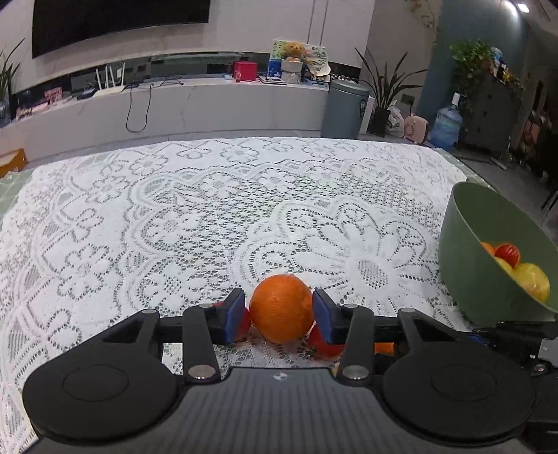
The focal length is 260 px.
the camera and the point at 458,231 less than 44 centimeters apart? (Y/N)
Y.
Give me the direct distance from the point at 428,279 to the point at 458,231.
Roughly 7.1 centimeters in a straight line.
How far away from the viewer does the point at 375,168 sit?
It's about 42.7 centimeters away.
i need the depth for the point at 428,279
Looks like 24.1 centimeters.
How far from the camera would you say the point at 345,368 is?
Looks like 6.2 centimeters.
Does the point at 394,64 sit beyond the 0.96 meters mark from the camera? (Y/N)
Y.
